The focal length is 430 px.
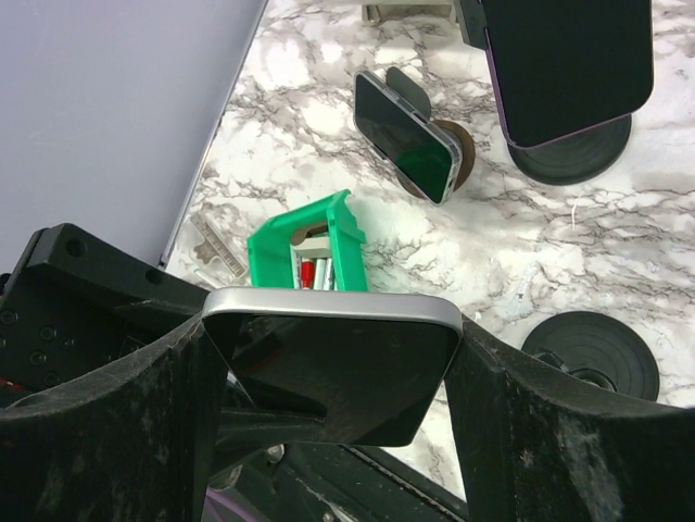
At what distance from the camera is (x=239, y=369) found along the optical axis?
5.24 inches

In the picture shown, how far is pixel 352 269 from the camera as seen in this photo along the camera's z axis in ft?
1.55

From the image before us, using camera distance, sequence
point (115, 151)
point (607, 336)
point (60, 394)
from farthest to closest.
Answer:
1. point (115, 151)
2. point (607, 336)
3. point (60, 394)

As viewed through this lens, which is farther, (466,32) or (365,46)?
(365,46)

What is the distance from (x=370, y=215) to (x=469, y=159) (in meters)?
0.13

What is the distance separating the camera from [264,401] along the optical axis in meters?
0.15

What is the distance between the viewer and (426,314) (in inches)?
4.23

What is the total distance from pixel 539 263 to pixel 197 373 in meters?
0.39

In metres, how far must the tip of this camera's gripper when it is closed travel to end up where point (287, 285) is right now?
0.39

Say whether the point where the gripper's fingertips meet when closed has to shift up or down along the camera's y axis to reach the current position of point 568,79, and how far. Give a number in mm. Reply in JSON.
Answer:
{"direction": "up", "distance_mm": 106}

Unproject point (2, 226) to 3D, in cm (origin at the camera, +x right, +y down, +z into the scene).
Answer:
(-44.3, -4.8, 53.5)

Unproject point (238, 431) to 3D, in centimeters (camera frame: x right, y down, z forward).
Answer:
(-4.4, 6.6, 16.7)

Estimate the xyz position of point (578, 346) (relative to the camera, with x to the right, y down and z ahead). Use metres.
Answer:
(0.203, 0.073, 0.378)

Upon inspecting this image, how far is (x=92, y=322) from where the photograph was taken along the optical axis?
0.585ft

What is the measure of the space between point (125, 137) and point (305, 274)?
350mm

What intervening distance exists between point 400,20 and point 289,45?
180 mm

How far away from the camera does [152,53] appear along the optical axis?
2.005ft

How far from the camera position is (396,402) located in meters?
0.15

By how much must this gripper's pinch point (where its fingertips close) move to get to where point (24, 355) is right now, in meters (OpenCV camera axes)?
(-0.114, 0.014, 0.005)

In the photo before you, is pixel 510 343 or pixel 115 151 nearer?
pixel 510 343

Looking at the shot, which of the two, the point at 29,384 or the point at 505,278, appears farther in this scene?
the point at 505,278

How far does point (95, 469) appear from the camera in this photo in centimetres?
6.9

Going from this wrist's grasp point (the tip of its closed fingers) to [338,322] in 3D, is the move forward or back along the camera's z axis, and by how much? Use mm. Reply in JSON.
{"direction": "back", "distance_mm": 41}

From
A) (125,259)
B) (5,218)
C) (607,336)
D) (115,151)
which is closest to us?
(125,259)

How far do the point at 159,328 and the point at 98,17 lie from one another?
54.5 cm

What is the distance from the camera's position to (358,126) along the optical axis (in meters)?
0.47

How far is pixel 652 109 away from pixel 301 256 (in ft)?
1.31
